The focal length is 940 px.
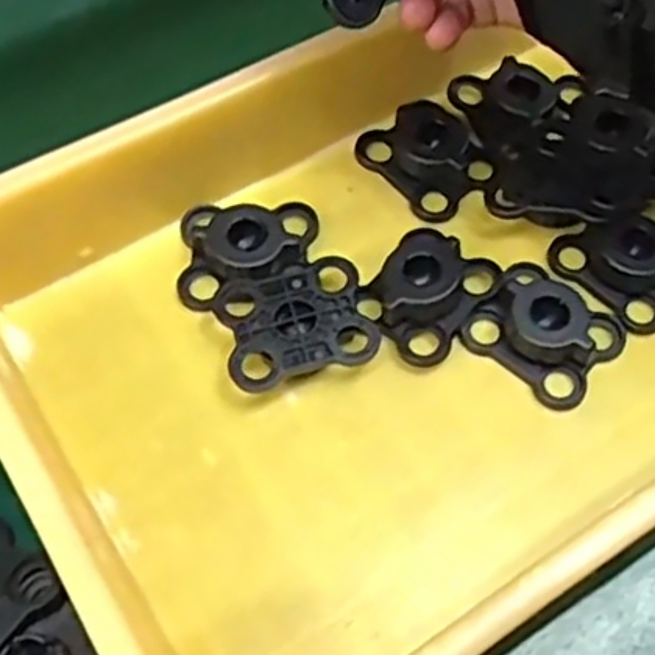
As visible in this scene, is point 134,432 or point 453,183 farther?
point 453,183

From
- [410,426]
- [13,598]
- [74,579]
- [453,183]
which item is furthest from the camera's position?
[453,183]

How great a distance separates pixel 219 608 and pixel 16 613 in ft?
0.229

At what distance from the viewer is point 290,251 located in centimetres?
41.5

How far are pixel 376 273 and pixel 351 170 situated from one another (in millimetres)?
58

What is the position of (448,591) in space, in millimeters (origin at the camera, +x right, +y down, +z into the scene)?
(45, 97, 344)

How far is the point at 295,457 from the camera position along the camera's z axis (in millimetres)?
380

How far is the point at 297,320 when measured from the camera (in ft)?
1.272

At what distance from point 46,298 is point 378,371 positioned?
0.475 feet

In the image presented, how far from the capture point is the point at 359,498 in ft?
1.212

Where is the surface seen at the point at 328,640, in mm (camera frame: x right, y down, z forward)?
(1, 113, 343)

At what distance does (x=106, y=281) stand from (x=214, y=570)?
0.137 meters

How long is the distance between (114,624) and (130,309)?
6.12 inches

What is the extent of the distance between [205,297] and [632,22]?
20.8 centimetres

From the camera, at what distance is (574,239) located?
416 mm

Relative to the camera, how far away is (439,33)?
1.163ft

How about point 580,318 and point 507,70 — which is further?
point 507,70

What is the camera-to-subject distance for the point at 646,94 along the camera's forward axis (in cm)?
34.5

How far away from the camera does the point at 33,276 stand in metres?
0.413

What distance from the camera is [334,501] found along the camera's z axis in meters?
0.370

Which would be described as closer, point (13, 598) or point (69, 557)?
point (69, 557)

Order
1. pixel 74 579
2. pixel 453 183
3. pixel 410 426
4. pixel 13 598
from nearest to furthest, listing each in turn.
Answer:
pixel 74 579, pixel 13 598, pixel 410 426, pixel 453 183

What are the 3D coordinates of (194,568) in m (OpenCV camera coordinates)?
(-0.049, 0.090, 0.358)
